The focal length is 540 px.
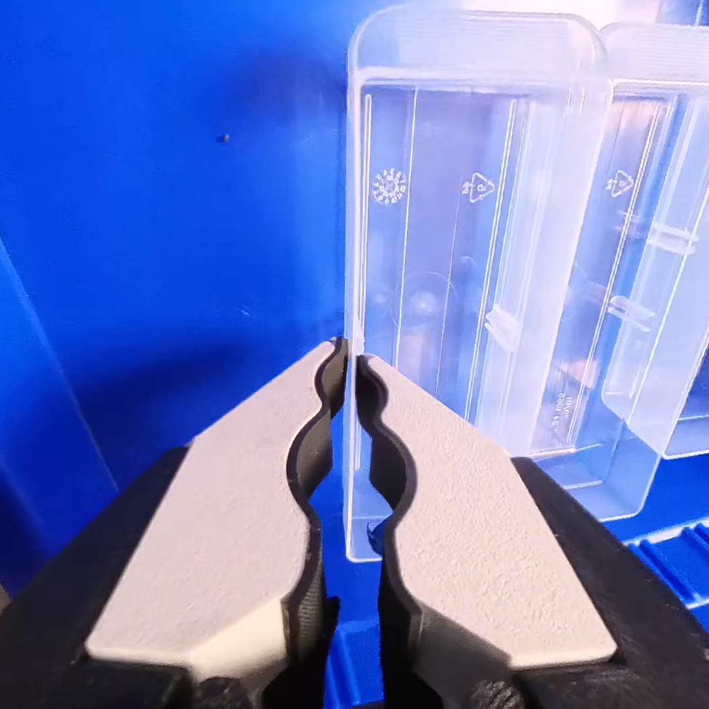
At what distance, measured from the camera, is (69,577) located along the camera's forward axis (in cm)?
7.0

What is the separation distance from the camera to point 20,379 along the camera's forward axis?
141 mm

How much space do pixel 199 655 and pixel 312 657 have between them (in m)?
0.11

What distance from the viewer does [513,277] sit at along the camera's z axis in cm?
15.4

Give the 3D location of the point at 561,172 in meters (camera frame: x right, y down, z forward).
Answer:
(0.051, -0.044, 0.137)

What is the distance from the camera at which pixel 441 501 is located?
0.278ft

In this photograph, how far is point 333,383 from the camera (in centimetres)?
12.9

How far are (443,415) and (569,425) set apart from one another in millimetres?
107

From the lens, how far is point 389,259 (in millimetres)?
159

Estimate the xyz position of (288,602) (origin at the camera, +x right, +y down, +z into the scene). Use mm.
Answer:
(-8, 33, 67)

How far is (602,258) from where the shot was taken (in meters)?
0.17

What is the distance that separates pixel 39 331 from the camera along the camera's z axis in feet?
0.51

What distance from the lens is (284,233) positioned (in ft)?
0.54

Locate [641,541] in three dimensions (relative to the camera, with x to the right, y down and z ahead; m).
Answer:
(0.105, 0.069, 0.188)
